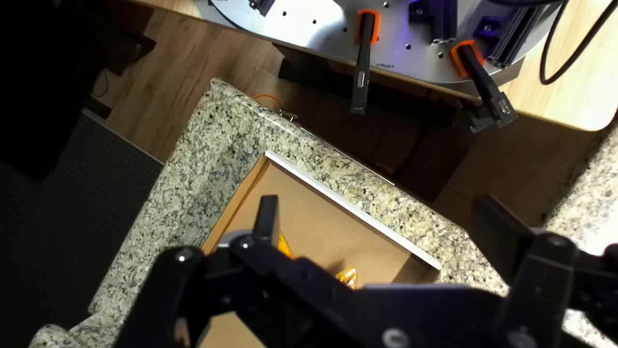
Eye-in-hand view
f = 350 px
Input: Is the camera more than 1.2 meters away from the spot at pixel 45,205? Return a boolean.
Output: true
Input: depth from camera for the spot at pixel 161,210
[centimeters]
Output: around 62.8 centimeters
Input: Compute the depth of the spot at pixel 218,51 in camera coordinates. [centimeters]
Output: around 151.0 centimeters
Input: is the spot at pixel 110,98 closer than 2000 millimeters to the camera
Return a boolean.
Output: true
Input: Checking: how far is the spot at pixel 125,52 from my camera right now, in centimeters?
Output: around 157.7 centimeters
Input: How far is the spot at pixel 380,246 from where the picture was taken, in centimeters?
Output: around 57.2 centimeters
